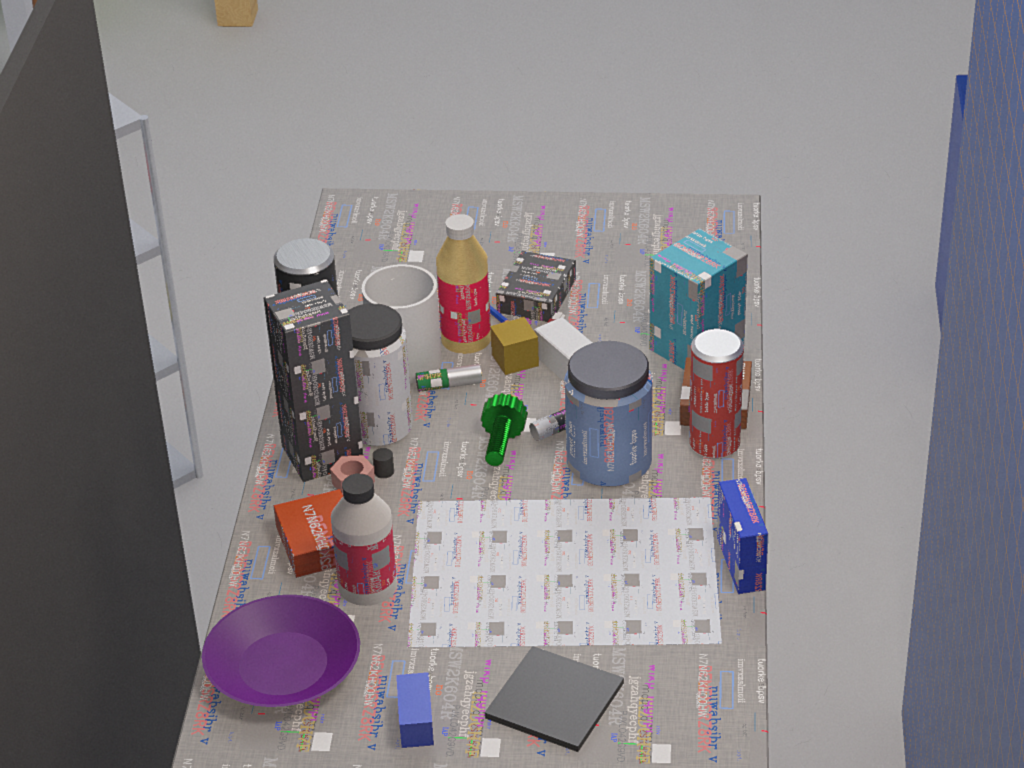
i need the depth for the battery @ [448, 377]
2.45 meters
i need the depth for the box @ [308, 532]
2.24 meters
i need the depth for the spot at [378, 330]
2.31 meters
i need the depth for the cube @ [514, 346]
2.46 meters
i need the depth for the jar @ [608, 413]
2.26 meters
